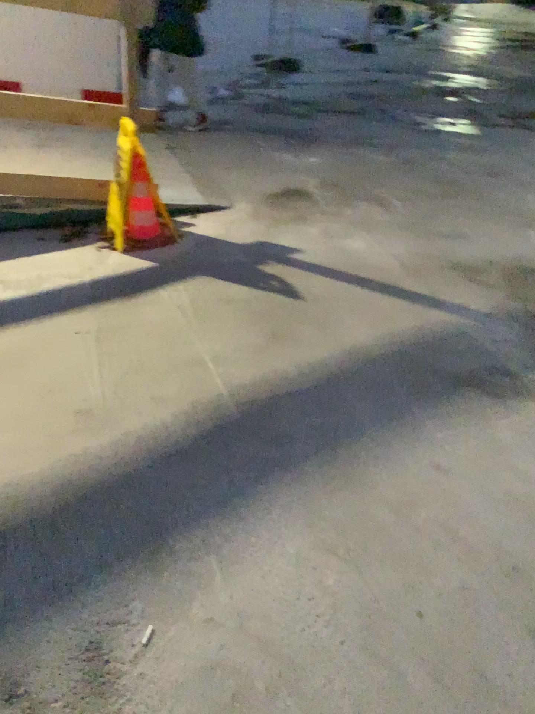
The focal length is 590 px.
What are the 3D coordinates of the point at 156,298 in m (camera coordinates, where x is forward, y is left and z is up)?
(2.78, 0.52, 0.24)

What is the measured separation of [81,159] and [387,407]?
3000 millimetres

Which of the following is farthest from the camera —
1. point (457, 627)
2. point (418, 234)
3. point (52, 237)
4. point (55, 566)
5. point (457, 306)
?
point (418, 234)

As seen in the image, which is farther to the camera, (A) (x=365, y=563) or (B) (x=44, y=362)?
(B) (x=44, y=362)

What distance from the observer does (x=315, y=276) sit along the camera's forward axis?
9.90 ft

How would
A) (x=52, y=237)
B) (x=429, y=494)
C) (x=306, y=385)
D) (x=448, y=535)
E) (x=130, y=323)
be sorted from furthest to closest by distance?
(x=52, y=237) → (x=130, y=323) → (x=306, y=385) → (x=429, y=494) → (x=448, y=535)

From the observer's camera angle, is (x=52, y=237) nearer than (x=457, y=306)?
No

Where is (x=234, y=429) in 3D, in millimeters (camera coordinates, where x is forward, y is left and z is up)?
(2018, 111, -275)

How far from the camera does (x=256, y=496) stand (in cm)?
177

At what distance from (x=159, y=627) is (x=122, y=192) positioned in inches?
90.8

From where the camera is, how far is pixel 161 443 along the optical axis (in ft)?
6.42

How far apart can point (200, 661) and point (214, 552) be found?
297 millimetres

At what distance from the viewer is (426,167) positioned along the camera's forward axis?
4785 mm

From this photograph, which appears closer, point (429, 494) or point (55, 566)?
point (55, 566)

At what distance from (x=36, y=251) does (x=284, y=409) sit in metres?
1.83

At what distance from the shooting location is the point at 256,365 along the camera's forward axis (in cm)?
234

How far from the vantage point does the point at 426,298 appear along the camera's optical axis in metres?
2.88

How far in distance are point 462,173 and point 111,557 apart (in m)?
4.17

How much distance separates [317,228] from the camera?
11.7 ft

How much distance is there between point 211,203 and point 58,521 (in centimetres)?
251

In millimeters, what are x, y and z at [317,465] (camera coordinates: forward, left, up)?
(1882, -164, -372)

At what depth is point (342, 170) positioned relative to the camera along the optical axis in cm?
461

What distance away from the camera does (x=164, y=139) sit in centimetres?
497
